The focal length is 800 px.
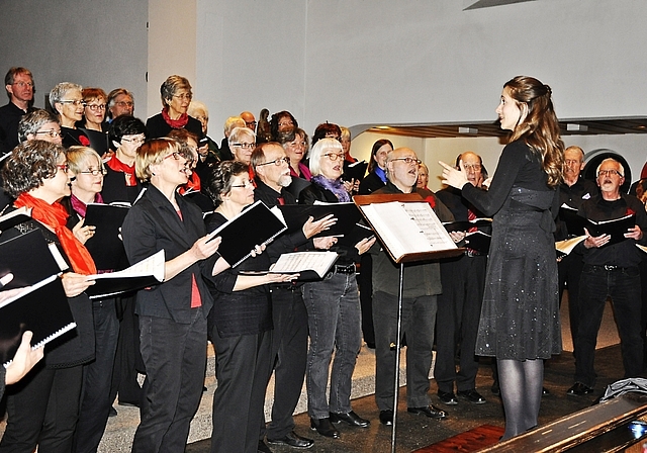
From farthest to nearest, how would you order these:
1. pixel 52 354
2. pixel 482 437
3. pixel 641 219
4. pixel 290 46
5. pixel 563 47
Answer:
pixel 290 46
pixel 563 47
pixel 641 219
pixel 482 437
pixel 52 354

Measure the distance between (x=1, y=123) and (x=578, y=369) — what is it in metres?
4.22

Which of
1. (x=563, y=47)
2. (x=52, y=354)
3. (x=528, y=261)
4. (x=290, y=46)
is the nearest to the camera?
(x=52, y=354)

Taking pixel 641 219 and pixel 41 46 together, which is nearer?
pixel 641 219

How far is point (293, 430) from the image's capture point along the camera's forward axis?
14.8 feet

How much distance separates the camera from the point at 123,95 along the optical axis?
575cm

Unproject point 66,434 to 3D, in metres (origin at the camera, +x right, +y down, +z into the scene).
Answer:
(-0.98, 0.79, 3.02)

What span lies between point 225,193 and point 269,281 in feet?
1.51

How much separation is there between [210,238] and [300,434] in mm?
1870

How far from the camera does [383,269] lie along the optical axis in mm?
4801

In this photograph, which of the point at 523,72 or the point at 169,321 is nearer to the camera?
the point at 169,321

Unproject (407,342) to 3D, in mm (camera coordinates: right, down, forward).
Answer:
(520, 713, 4914)

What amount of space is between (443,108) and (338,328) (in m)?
4.51

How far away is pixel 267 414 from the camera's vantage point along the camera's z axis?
183 inches

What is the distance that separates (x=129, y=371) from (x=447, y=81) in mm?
5328

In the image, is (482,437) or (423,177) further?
(423,177)

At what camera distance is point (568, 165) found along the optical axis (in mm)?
5941

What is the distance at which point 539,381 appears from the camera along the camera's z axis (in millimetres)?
3496

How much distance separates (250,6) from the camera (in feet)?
28.2

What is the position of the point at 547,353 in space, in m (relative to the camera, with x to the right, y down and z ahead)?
(0.98, 0.55, 3.48)

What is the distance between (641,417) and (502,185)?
3.69ft

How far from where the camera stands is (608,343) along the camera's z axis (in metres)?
7.39

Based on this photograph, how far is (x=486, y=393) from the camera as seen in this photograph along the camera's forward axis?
5496mm
